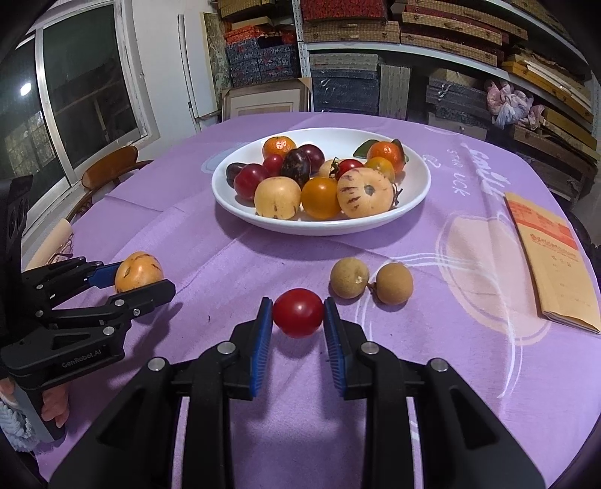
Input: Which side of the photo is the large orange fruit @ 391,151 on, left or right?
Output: Right.
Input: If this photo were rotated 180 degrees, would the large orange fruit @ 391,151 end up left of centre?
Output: Yes.
